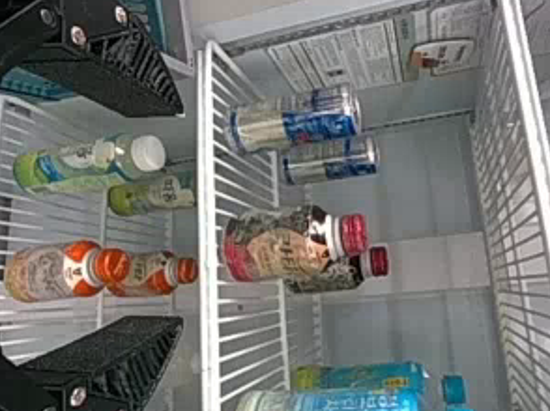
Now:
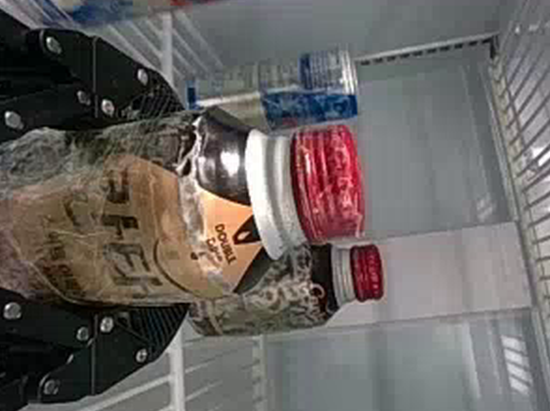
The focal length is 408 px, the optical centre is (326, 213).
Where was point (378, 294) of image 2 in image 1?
[385, 272]
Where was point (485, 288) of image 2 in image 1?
[460, 273]
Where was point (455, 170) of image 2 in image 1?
[446, 196]
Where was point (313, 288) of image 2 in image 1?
[350, 268]
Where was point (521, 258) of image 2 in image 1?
[484, 254]
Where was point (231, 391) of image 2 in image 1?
[302, 328]
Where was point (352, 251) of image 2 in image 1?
[371, 250]
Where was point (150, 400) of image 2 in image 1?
[268, 321]
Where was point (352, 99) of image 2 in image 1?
[373, 166]
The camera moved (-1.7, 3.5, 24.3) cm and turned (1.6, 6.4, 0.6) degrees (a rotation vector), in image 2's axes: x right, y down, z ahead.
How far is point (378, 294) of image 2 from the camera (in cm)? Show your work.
In image 1: (385, 272)
Lens distortion: small
Corrected for the turn = (385, 272) rotated by (-1.6, -6.4, -0.6) degrees = (340, 283)
Shift in x = 340 - 378 = -38 px
Pixels from centre = 340 - 326 = 14 px
Depth = (focal length * move right - pixels from centre * move ahead) / shift = (408 * (-1.7) - 14 * 24.3) / (-38) = (-693.6 - 340.2) / (-38) = -1033.8 / (-38) = 27.2 cm
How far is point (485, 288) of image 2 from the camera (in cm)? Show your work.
In image 1: (460, 273)
Lens distortion: small
Corrected for the turn = (460, 273) rotated by (-1.6, -6.4, -0.6) degrees = (412, 282)
Shift in x = 412 - 485 = -73 px
Pixels from centre = 412 - 326 = 86 px
Depth = (focal length * move right - pixels from centre * move ahead) / shift = (408 * (-1.7) - 86 * 24.3) / (-73) = (-693.6 - 2089.8) / (-73) = -2783.4 / (-73) = 38.1 cm
